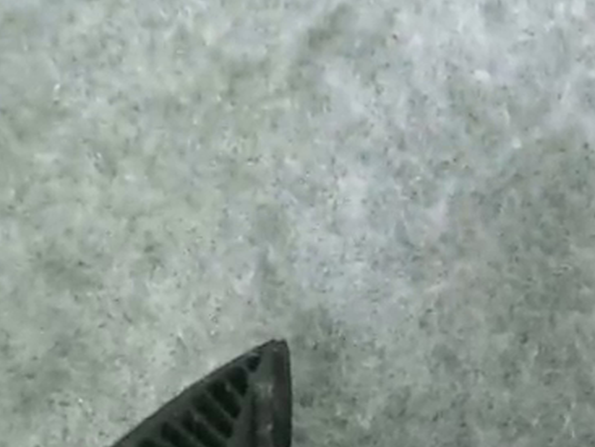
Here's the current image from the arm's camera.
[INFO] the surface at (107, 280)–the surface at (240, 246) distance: 2.7 cm
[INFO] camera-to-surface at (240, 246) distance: 15.0 cm
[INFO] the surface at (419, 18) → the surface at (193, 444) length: 10.5 cm
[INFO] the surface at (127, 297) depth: 14.5 cm
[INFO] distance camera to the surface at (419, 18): 16.2 cm
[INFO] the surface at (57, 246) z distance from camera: 14.4 cm
